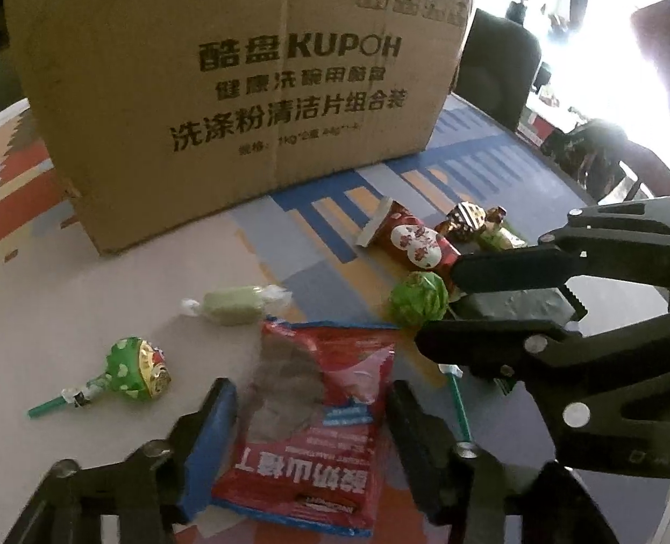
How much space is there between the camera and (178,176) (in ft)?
0.44

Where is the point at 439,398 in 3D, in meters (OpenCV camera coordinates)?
(0.045, 0.053, 0.129)

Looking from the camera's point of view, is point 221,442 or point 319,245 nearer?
point 221,442

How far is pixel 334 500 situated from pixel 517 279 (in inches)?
4.40

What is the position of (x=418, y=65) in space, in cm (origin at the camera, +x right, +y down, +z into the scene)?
(4.9, -11.9, 15.9)

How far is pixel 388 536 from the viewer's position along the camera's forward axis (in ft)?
0.30

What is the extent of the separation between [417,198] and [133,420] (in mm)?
197

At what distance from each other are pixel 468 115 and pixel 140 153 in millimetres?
330

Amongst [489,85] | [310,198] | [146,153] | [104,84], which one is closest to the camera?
[104,84]

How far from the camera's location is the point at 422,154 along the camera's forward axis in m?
0.24

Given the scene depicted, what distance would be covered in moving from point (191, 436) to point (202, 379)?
0.151 feet

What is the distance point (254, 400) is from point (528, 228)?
0.699 ft

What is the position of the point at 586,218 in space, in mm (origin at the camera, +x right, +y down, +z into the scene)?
(116, -27, 118)

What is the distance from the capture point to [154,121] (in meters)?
0.11

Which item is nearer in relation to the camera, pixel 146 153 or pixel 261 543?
pixel 261 543

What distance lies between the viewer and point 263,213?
0.18 metres

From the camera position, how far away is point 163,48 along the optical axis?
8.6 centimetres

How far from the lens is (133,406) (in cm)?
10.6

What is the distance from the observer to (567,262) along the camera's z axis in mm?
108

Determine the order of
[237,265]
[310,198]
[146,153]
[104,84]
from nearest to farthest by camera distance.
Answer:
[104,84], [146,153], [237,265], [310,198]

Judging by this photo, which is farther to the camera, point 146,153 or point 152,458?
point 146,153

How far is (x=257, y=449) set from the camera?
0.10 m

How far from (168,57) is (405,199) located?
0.15 meters
